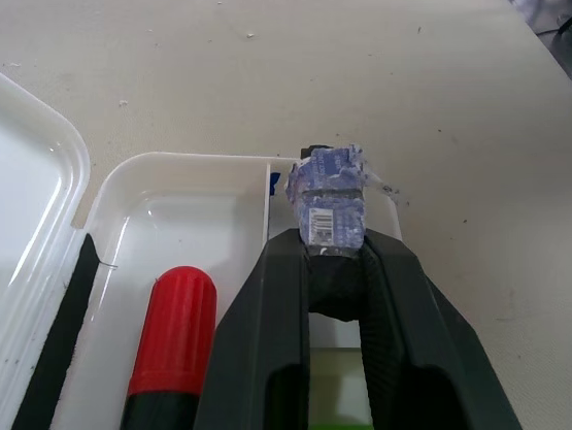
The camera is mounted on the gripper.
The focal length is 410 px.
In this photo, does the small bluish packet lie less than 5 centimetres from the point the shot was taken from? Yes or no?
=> no
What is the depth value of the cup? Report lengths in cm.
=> no cup in this image
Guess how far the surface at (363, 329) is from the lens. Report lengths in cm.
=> 8.1 centimetres
